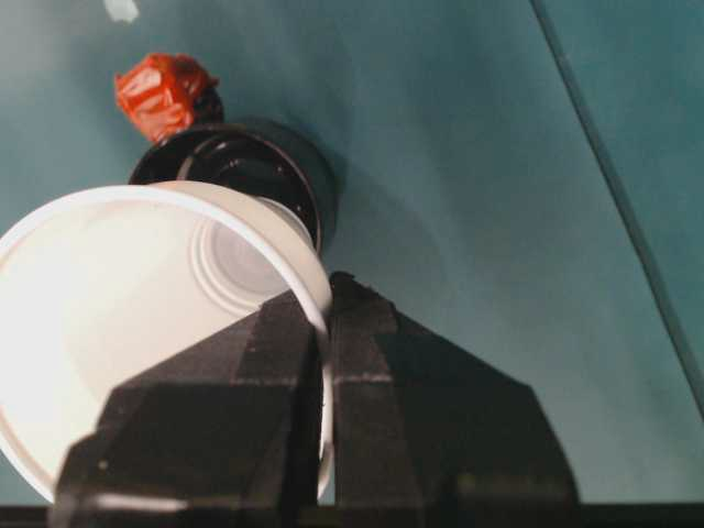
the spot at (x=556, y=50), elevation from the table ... 0.000 m.
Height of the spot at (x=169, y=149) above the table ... 0.061 m.
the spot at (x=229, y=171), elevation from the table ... 0.031 m.
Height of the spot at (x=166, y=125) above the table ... 0.063 m.
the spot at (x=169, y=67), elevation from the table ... 0.061 m.
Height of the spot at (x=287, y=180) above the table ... 0.025 m.
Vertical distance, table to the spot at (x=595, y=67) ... 0.000 m.
